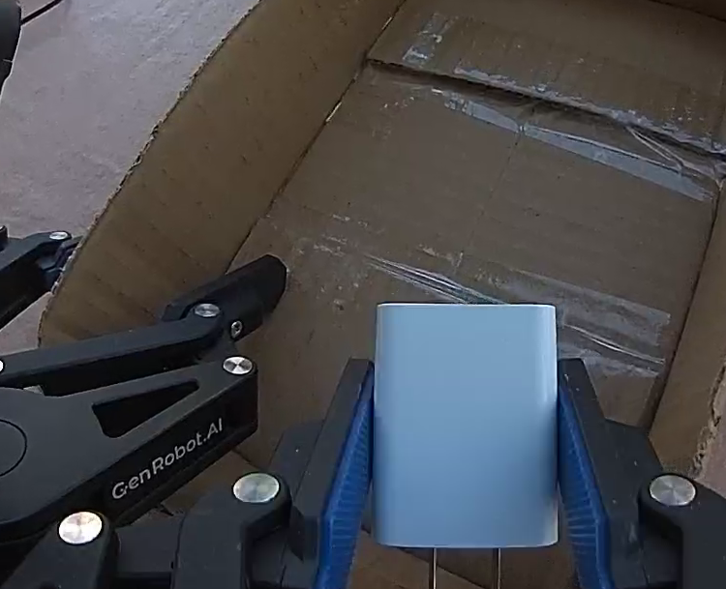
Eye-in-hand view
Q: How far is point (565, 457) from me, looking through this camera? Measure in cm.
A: 9.7cm.
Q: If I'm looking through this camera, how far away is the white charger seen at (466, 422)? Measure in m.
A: 0.109m.
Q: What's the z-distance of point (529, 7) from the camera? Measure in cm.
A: 23.1cm.
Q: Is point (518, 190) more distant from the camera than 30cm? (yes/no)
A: No.
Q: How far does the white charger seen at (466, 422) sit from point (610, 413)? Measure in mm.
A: 80mm.
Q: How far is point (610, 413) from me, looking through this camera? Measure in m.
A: 0.166m.
